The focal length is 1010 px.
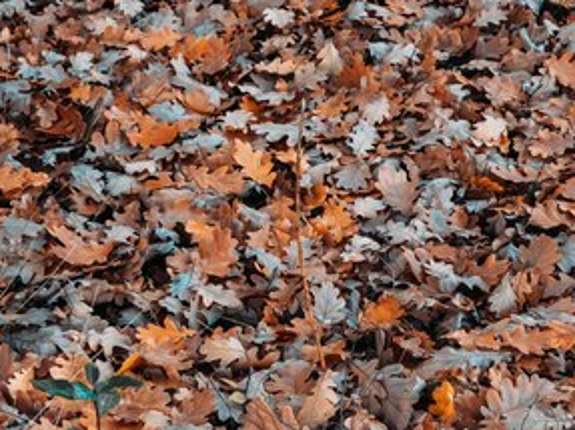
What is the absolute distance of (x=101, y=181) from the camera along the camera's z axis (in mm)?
3634

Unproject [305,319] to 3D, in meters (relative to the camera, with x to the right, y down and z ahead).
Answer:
(0.06, 0.32, 3.09)

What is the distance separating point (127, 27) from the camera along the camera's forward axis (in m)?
4.38

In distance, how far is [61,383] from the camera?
207 cm

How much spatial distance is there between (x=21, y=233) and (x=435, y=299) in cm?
138

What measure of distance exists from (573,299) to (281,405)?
3.30ft

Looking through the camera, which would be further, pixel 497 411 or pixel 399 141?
pixel 399 141

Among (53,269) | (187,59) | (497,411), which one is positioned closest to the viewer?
(497,411)

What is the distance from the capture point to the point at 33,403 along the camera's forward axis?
2.83m

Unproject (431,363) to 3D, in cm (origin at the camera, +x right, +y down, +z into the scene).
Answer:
(42, 43, 292)

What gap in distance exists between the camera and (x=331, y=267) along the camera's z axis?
3.29m

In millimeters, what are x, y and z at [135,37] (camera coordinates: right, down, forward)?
(-625, -732, 4287)

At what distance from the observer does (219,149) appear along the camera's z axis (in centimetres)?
376

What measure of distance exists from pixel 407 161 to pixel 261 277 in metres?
0.79

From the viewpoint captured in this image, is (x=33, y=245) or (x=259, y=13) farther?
(x=259, y=13)

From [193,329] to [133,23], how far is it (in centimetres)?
182

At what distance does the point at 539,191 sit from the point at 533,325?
695 mm

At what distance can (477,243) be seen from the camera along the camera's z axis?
3393mm

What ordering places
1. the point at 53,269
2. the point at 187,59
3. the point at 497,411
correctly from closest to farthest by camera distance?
1. the point at 497,411
2. the point at 53,269
3. the point at 187,59

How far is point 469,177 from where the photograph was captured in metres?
3.61

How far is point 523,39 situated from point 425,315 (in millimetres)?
1654

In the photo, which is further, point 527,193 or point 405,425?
point 527,193

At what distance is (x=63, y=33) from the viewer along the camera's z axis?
4302 mm
